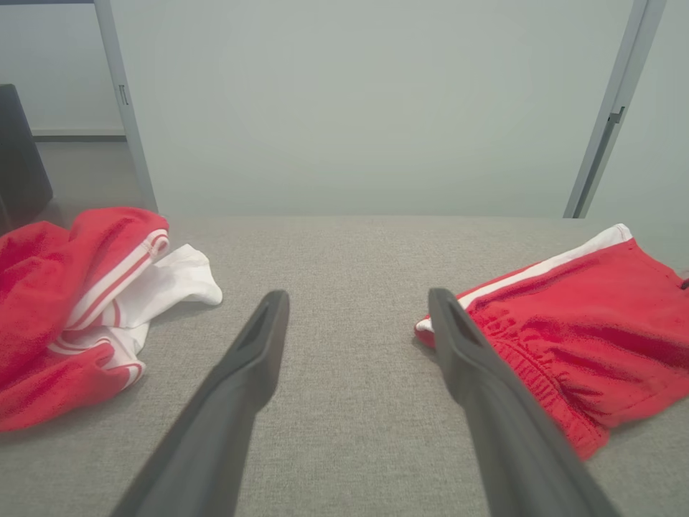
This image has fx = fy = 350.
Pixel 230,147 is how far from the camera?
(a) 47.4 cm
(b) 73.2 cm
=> b
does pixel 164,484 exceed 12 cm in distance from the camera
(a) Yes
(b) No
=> b
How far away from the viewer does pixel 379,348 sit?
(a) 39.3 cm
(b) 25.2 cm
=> b
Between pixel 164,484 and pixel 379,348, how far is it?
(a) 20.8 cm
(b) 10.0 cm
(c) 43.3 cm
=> a
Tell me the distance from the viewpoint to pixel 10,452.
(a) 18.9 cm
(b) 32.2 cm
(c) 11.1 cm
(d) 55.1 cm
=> a
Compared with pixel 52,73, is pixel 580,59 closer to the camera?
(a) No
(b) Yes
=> b
